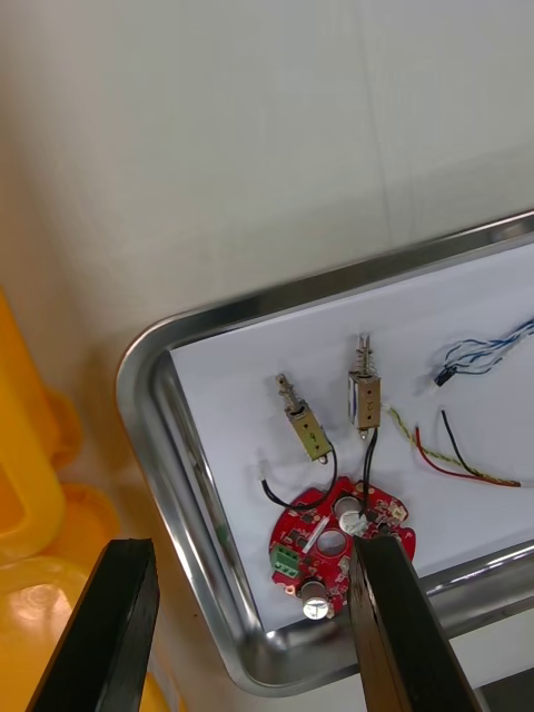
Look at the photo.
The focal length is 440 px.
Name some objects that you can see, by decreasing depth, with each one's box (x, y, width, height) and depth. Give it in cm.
1. metal tray: [117, 211, 417, 485]; 28.2 cm
2. red circuit board: [269, 476, 147, 139]; 26.8 cm
3. blue white wire bundle: [434, 319, 100, 68]; 26.0 cm
4. white paper sheet: [172, 245, 362, 385]; 24.0 cm
5. small metal solenoid: [276, 374, 56, 90]; 23.8 cm
6. small metal solenoid: [348, 335, 32, 104]; 23.8 cm

